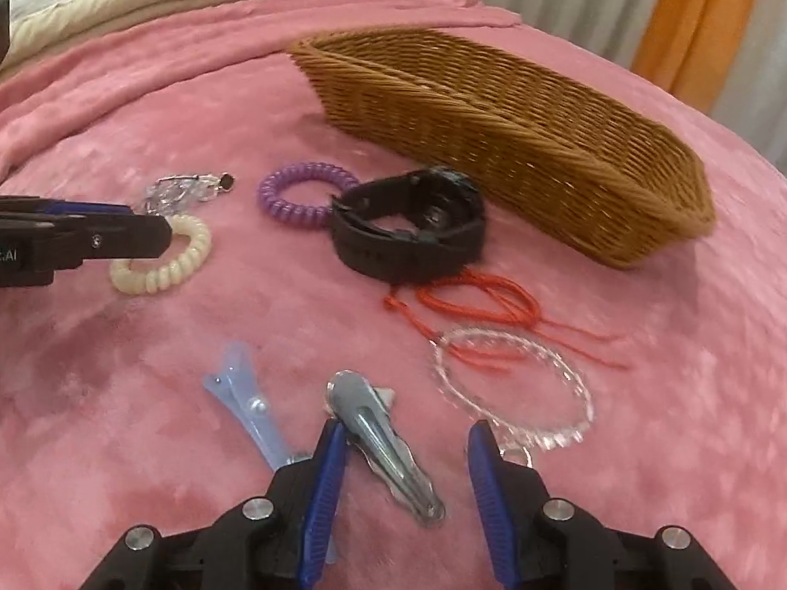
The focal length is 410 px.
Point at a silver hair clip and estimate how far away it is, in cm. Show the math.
Pixel: (385, 442)
Edges: (338, 371), (444, 515)
Span in the image = sqrt((444 - 338)**2 + (515 - 371)**2) = 179 px
Real span ~ 5.8 cm
Distance = focal length * real span / span in the image = 410 * 5.8 / 179 = 13.3 cm
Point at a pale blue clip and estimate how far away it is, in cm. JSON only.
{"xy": [244, 396], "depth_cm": 12.9}
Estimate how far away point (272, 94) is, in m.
0.286
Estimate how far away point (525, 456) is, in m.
0.134
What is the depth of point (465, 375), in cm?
15.1
